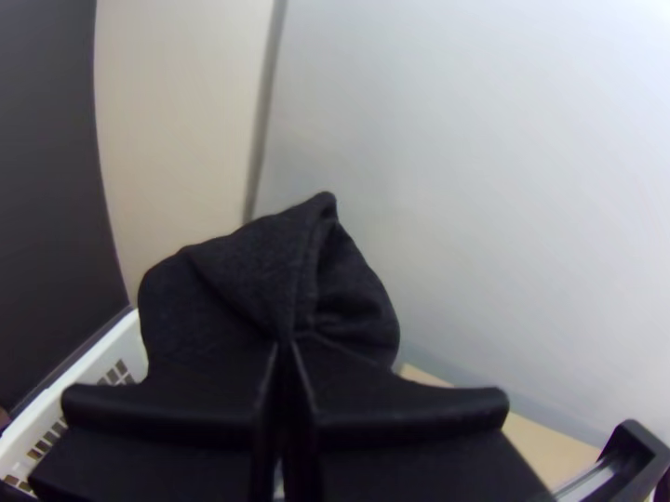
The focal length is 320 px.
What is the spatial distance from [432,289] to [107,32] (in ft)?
3.101

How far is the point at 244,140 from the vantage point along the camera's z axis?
1.806 feet

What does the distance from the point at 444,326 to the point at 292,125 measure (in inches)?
18.12

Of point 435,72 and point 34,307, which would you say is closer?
point 435,72

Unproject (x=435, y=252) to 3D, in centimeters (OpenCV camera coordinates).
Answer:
(17.1, 0.2, 52.5)

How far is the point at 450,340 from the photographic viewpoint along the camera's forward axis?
1.957ft

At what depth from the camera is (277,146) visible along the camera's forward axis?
21.00 inches

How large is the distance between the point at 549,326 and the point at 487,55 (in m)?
0.470

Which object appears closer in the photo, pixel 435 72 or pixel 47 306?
pixel 435 72

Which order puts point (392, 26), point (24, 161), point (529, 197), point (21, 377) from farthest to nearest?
point (21, 377)
point (24, 161)
point (529, 197)
point (392, 26)

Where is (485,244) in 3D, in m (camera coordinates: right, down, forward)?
(0.246, -0.011, 0.483)

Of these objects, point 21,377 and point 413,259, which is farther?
point 21,377

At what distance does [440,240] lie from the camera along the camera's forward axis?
511 mm

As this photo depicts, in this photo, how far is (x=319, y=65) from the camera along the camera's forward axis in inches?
17.08

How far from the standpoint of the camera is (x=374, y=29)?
0.377 metres

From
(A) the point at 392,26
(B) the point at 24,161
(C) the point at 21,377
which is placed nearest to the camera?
(A) the point at 392,26

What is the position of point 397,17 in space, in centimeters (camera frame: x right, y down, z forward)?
(10.2, -32.3, 35.6)

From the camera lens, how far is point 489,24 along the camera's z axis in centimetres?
31.6

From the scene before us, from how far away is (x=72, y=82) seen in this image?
0.528m

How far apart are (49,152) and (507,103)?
99.5 cm

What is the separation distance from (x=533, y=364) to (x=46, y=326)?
139.9 centimetres

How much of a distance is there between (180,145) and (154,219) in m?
0.261

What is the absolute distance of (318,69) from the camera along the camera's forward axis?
0.438 meters
